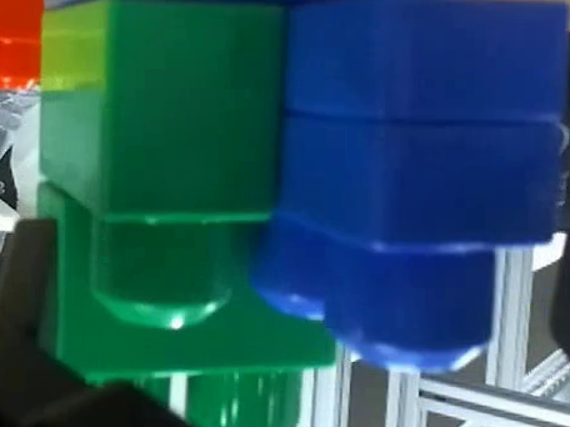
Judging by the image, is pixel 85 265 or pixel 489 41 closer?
pixel 489 41

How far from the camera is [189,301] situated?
16.2cm

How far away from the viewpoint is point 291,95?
158 mm

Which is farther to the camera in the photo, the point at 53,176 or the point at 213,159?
the point at 53,176

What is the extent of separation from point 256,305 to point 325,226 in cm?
3.9

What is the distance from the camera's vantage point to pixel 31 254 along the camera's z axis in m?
0.137

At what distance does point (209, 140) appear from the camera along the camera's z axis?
0.156 metres

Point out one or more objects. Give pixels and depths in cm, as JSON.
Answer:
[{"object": "green legos", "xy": [175, 181], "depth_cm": 15.4}, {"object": "blue legos", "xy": [345, 65], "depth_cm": 14.5}]

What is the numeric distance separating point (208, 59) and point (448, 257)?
5.0cm

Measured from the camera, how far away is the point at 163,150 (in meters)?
0.153

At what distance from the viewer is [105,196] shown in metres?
0.150

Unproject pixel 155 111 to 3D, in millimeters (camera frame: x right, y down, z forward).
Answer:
(-22, -17, 151)

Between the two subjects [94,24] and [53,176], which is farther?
[53,176]

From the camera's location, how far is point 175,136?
6.04 inches

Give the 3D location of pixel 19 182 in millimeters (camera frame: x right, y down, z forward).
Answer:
(-376, -42, 1265)

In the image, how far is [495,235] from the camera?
0.480 feet

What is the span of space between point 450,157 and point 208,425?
0.309ft

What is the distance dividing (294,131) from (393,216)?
27 mm
